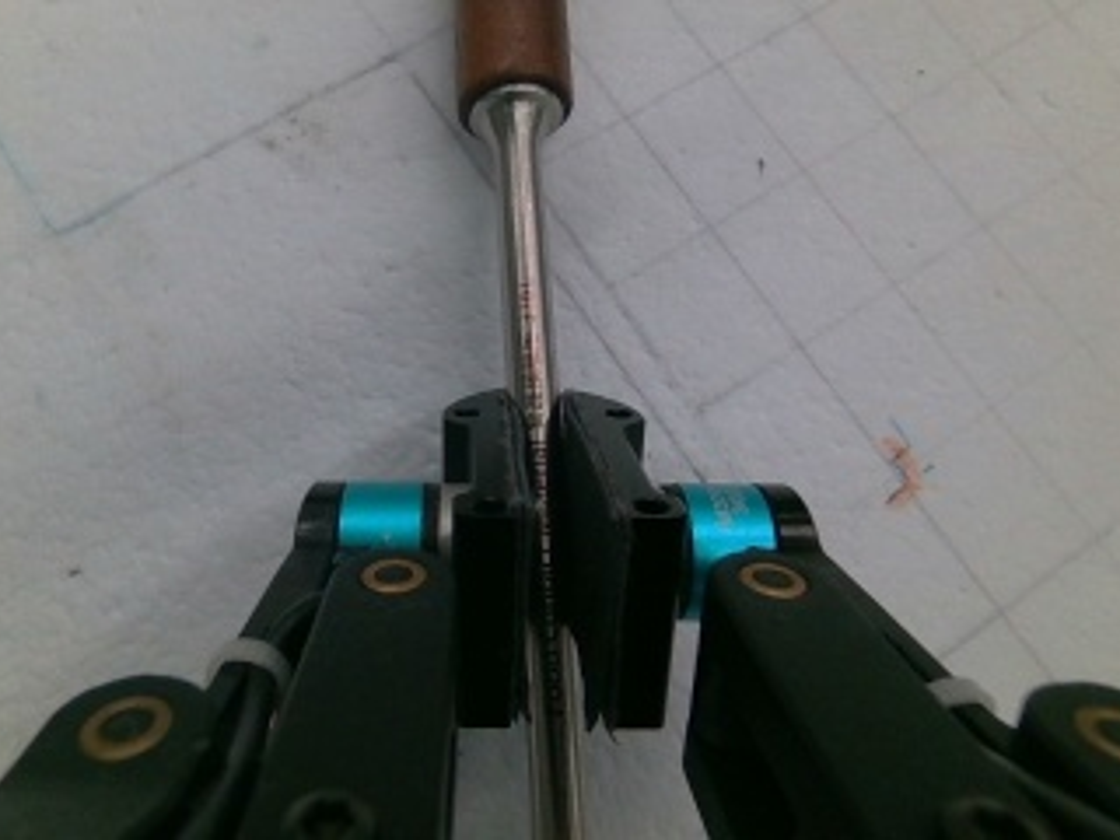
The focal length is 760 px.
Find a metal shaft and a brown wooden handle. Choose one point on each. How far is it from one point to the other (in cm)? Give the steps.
Metal shaft: pixel (516, 113), depth ≈ 9.7 cm
Brown wooden handle: pixel (502, 64), depth ≈ 9.5 cm
Offset across the image ≈ 0.6 cm
Depth offset = 9.7 - 9.5 = 0.2 cm
Total distance = sqrt(offset across the image^2 + depth offset^2) = sqrt(0.6^2 + 0.2^2) = 0.6 cm
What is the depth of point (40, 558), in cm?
11.0
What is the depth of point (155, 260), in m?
0.122
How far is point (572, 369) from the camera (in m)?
0.119
